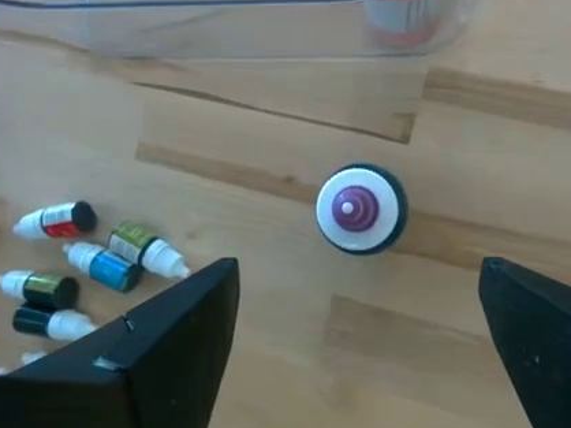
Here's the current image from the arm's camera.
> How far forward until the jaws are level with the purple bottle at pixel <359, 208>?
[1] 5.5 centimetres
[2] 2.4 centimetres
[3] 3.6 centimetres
[3]
